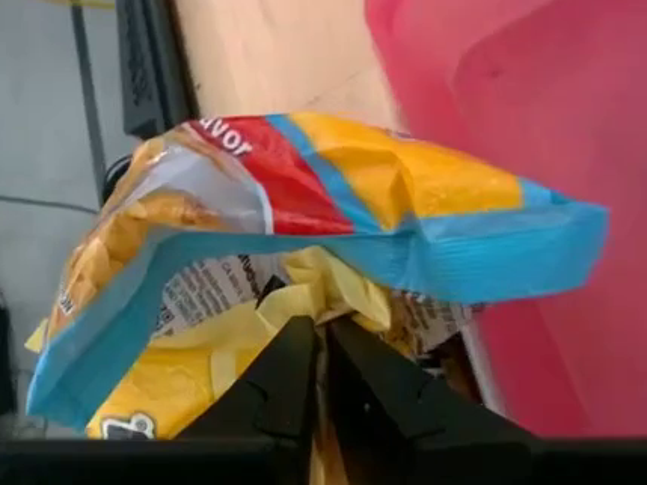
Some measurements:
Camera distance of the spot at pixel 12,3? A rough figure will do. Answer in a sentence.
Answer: The range from the camera to the spot at pixel 12,3 is 85 inches.
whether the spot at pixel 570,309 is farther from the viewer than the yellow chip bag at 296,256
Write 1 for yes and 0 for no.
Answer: 1
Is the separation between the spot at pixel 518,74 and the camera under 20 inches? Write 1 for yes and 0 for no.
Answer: 1
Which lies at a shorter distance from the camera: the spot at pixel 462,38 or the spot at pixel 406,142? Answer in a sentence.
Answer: From the camera's viewpoint, the closer of the spot at pixel 462,38 and the spot at pixel 406,142 is the spot at pixel 406,142.
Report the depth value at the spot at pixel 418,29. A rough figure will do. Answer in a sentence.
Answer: The spot at pixel 418,29 is at a depth of 8 inches.
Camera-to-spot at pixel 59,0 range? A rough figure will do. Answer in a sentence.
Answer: From the look of it, the spot at pixel 59,0 is 77 inches from the camera.
